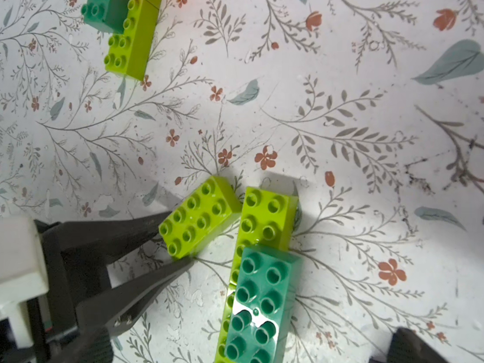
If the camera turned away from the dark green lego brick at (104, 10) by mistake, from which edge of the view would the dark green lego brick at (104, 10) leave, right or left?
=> left
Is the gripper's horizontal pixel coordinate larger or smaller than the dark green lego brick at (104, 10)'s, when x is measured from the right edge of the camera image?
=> smaller
